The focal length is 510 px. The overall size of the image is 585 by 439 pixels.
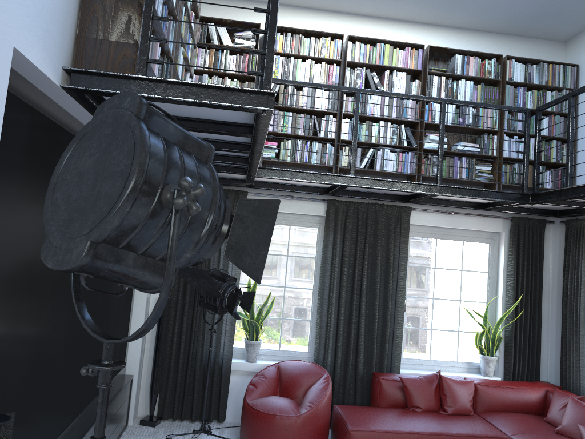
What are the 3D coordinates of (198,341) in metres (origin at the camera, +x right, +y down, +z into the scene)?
(-0.95, 1.44, 5.13)

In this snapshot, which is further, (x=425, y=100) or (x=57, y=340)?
(x=425, y=100)

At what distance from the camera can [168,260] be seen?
37.3 inches

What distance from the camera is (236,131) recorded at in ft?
9.67

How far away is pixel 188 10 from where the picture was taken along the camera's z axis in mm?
3895

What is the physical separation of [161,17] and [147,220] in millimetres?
1670

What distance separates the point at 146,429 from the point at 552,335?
4438mm

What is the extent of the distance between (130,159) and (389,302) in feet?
15.7

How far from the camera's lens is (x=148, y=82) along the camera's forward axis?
2301mm

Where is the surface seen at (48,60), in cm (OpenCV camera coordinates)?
(-100, -57, 208)

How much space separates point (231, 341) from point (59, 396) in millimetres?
2368

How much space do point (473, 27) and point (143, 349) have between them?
16.6 feet

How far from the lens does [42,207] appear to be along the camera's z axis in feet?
8.09

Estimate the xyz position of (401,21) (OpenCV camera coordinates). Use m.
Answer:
(1.26, -2.05, 5.83)

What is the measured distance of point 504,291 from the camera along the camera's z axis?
5.67 metres

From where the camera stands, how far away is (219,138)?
341 cm

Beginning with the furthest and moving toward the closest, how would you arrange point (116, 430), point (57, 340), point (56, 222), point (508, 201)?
point (508, 201) → point (116, 430) → point (57, 340) → point (56, 222)

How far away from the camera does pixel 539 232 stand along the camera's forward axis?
18.6 feet

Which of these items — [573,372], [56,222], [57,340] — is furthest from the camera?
[573,372]

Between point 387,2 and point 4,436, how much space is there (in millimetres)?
5199

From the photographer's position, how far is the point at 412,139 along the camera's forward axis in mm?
5437

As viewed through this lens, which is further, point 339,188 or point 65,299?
point 339,188

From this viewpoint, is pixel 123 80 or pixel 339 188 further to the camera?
pixel 339 188
